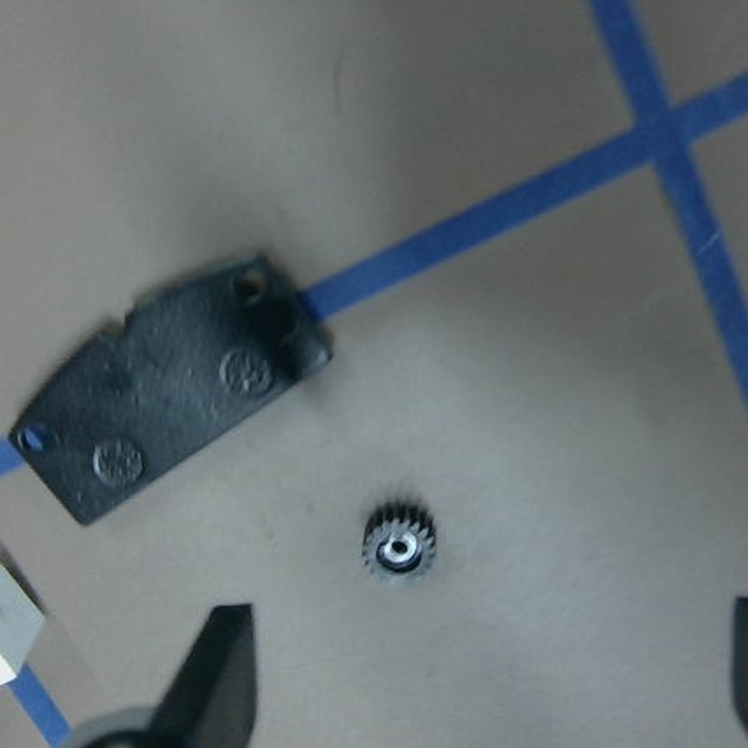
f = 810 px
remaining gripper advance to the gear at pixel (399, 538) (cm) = 9
